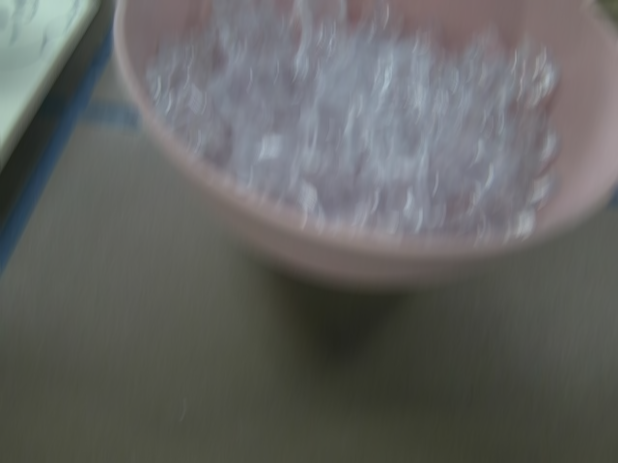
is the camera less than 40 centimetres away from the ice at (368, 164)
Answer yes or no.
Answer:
Yes
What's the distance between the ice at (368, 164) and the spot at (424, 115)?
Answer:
Approx. 3.8 centimetres
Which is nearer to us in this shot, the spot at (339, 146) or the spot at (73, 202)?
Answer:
The spot at (339, 146)
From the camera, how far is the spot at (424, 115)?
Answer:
Approx. 19.6 centimetres
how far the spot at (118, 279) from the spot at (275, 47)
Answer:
Approx. 13.1 centimetres
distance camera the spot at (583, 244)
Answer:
Approx. 25.0 centimetres
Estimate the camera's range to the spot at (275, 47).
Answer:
Approx. 20.9 centimetres
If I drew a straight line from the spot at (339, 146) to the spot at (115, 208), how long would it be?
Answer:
Approx. 12.1 centimetres
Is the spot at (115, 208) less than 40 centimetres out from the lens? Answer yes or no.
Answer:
Yes
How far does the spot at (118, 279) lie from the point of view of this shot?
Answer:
Approx. 21.0 centimetres
